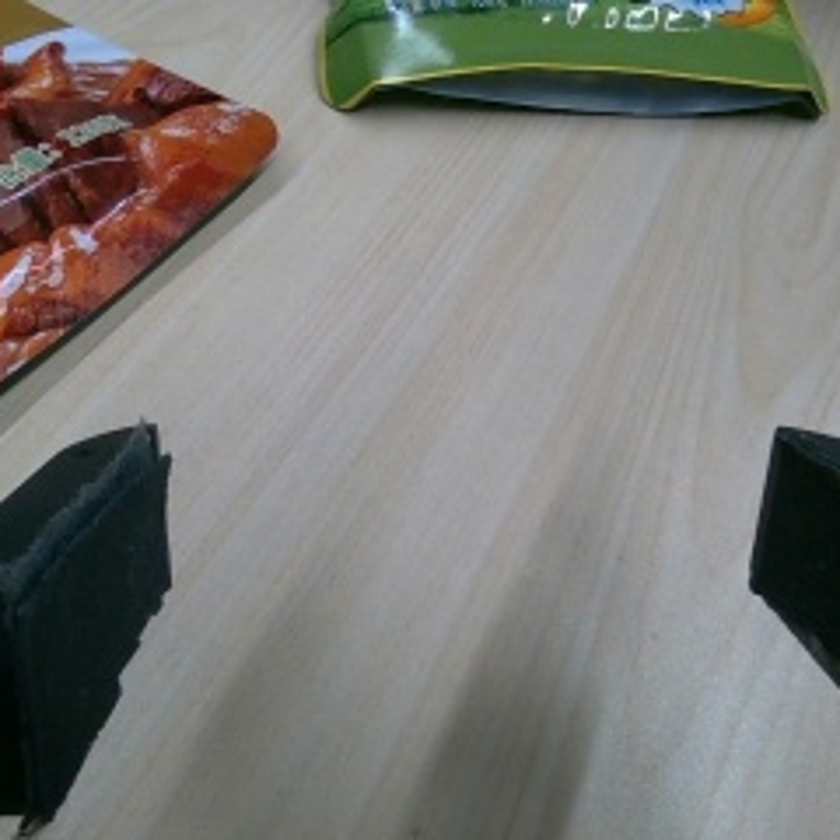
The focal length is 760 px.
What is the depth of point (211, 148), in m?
0.176
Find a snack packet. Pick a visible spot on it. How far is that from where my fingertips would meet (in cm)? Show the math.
Where the fingertips would meet: pixel (460, 470), depth ≈ 11.4 cm
Snack packet: pixel (600, 57), depth ≈ 19.7 cm
Ahead = object depth − fingertip depth = 19.7 − 11.4 = 8.3 cm
Right of the fingertips ≈ 4.4 cm
Down from the fingertips ≈ -10.2 cm
Total distance = √(ahead² + right² + down²) = √(8.3² + 4.4² + (-10.2)²) = 13.9 cm
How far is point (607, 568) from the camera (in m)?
0.139
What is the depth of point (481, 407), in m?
0.154
